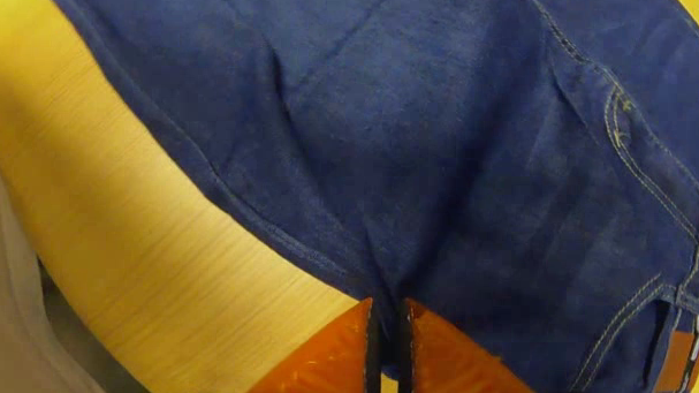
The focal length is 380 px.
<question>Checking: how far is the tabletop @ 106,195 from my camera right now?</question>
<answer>0.177 m.</answer>
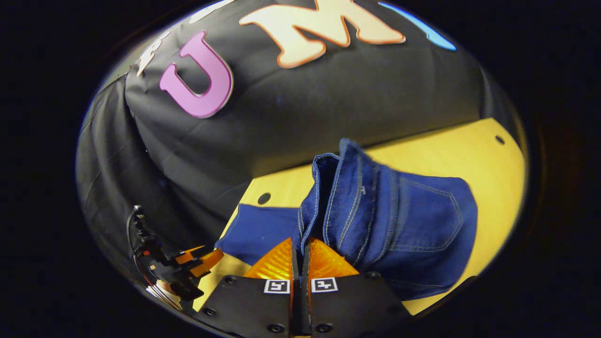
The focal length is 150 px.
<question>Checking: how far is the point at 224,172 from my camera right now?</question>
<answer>0.664 m.</answer>
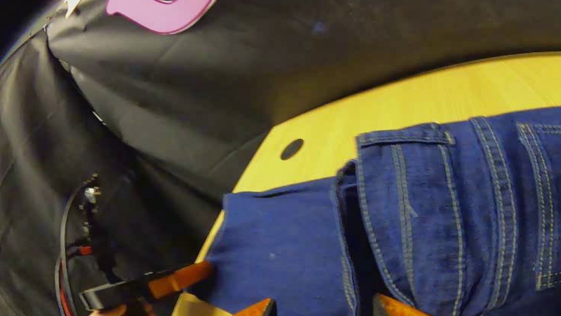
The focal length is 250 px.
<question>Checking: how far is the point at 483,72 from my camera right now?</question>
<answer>0.264 m.</answer>
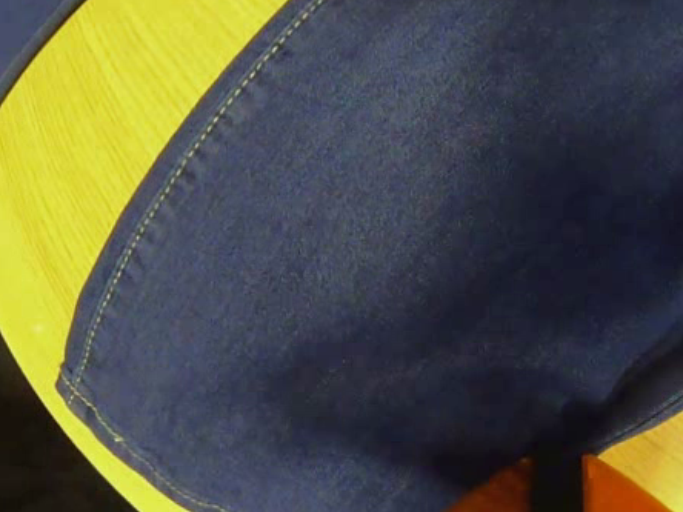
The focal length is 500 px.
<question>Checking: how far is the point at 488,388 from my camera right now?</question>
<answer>0.123 m.</answer>
